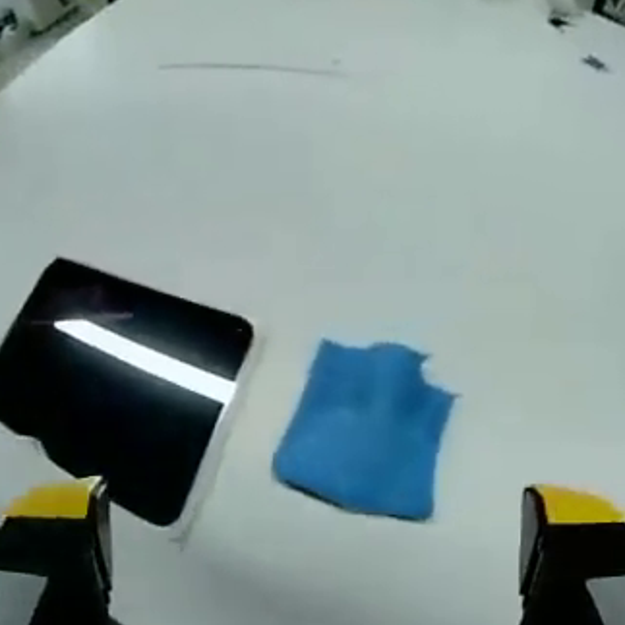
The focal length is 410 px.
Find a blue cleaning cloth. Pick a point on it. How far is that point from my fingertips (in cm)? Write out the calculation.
Where the fingertips would meet: pixel (333, 472), depth ≈ 12.8 cm
Blue cleaning cloth: pixel (360, 444), depth ≈ 22.8 cm
Ahead = object depth - fingertip depth = 22.8 - 12.8 = 10.0 cm
Right of the fingertips ≈ 2.4 cm
Down from the fingertips ≈ 2.5 cm
Straight-line distance = √(ahead² + right² + down²) = √(10.0² + 2.4² + 2.5²) = 10.6 cm
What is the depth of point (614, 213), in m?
0.311
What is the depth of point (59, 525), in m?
0.073
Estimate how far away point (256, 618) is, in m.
0.198
